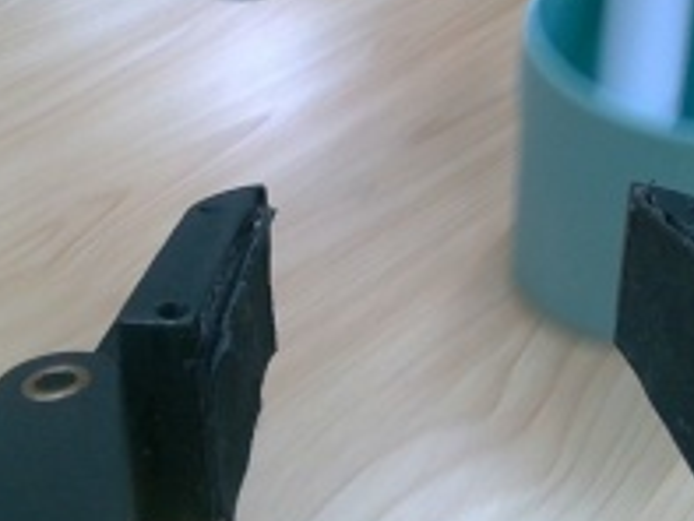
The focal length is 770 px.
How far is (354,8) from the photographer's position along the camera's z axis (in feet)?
1.26

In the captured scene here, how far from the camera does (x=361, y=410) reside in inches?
9.55

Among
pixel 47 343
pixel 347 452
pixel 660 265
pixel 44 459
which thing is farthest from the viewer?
pixel 47 343

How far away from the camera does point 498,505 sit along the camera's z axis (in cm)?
22.3

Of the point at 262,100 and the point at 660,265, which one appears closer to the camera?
the point at 660,265

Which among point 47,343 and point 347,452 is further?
point 47,343

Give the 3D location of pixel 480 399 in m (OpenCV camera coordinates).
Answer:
(0.042, 0.043, 0.244)

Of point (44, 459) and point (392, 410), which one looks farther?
point (392, 410)

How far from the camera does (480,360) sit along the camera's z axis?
253 mm

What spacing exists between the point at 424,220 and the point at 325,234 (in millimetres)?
38

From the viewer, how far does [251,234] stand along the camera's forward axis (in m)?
0.09

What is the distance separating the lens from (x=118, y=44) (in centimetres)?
36.7

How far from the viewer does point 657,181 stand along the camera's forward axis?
200mm

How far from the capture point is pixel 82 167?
31.3 cm

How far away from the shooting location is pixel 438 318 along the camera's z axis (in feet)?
0.87

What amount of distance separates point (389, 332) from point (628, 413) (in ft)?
0.26

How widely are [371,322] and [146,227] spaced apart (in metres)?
0.10

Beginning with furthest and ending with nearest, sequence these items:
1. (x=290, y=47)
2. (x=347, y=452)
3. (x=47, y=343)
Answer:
(x=290, y=47) > (x=47, y=343) > (x=347, y=452)

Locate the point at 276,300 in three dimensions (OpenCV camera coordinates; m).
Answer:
(-0.024, 0.014, 0.269)

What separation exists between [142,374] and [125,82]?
302mm

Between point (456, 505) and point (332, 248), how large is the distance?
0.338ft

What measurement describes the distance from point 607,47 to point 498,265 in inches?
3.43

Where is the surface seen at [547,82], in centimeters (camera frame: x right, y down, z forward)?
(5.5, -4.9, 20.5)
